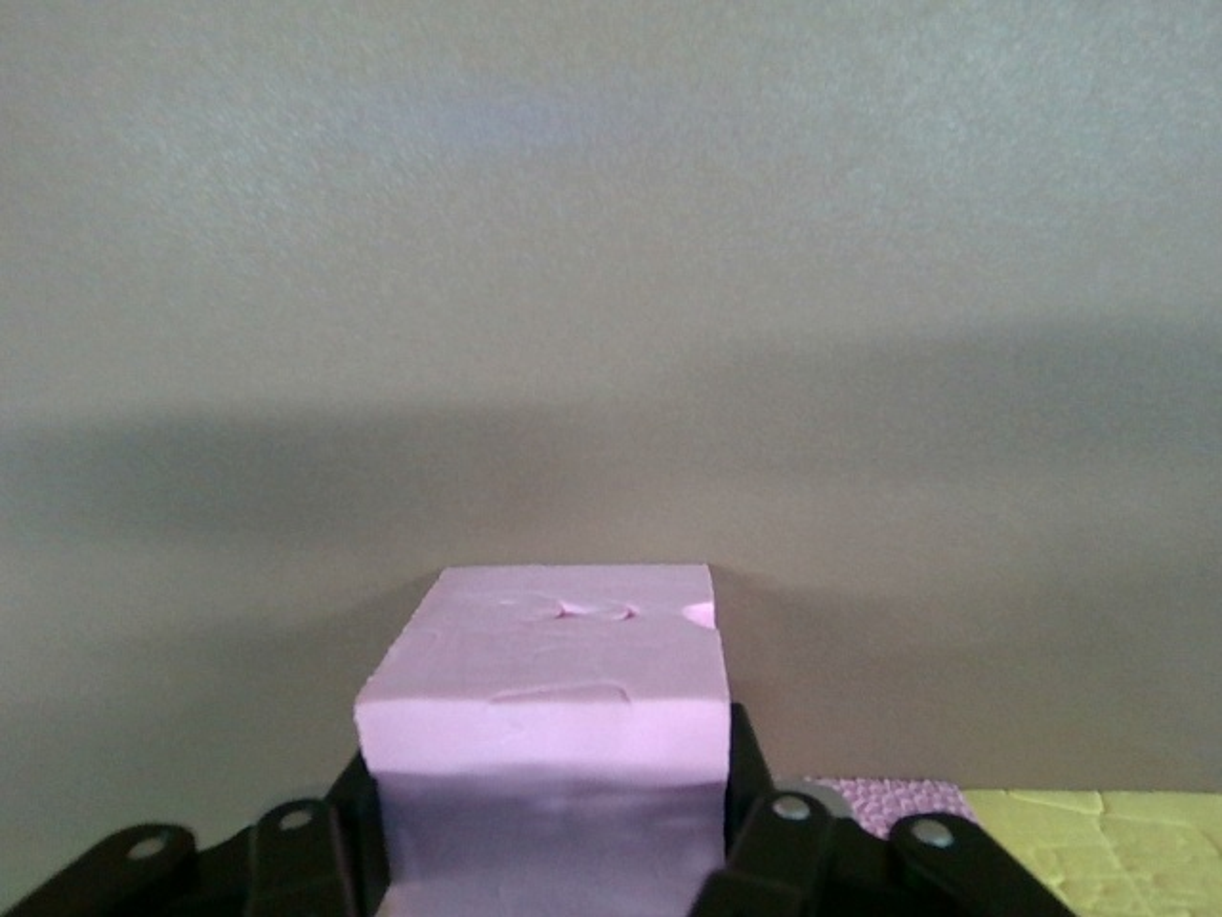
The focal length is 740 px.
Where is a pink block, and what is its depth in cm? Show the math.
Position in the image: (545, 711)
Endpoints: (361, 741), (728, 741)
Apparent span = 728 − 361 = 367 px
Physical span ≈ 6.0 cm
Depth = focal length × physical span ÷ apparent span = 740 × 6.0 ÷ 367 = 12.1 cm
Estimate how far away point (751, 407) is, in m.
0.164
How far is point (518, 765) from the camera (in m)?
0.121
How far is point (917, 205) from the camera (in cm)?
15.2
